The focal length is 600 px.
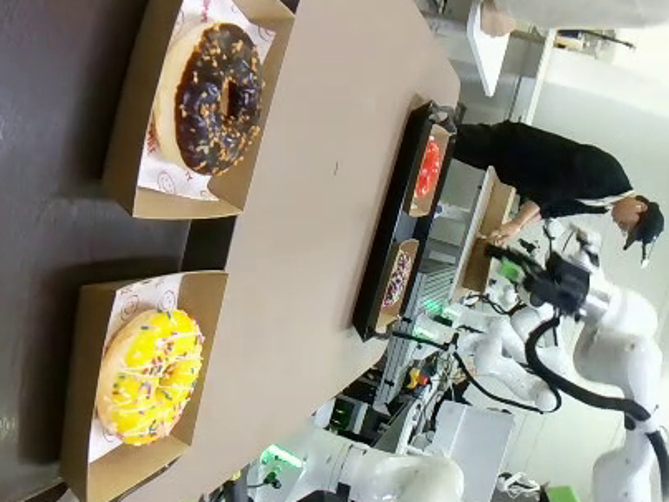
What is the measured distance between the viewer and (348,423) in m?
2.934

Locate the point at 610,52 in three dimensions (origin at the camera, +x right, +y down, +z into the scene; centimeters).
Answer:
(199.4, -151.8, 396.9)

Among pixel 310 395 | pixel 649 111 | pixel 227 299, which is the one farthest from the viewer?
pixel 649 111

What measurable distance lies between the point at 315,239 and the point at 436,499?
0.593m

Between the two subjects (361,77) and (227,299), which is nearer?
(227,299)

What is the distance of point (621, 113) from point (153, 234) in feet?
14.379

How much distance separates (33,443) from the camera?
0.313 m

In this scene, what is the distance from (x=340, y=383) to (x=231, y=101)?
71.5cm

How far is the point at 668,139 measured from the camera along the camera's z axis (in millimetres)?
4044

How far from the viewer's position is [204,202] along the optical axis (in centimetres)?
39.2

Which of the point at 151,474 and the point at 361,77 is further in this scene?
the point at 361,77

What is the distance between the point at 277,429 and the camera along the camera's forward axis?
748 millimetres

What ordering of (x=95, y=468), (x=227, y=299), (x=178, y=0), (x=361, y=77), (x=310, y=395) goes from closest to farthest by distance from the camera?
1. (x=178, y=0)
2. (x=95, y=468)
3. (x=227, y=299)
4. (x=361, y=77)
5. (x=310, y=395)

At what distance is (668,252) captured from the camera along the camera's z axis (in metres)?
4.460

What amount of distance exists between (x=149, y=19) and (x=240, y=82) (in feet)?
0.259

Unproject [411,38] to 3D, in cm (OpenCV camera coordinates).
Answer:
(10.5, -30.6, 82.3)

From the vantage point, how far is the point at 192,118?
327mm

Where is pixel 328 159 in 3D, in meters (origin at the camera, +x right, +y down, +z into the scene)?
(-0.007, -0.101, 0.663)

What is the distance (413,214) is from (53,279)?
71.3 centimetres

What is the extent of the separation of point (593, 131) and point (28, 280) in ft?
15.655

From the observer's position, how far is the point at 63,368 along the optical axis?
33.0 centimetres

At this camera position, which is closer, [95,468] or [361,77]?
[95,468]

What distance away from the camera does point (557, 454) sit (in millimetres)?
3874
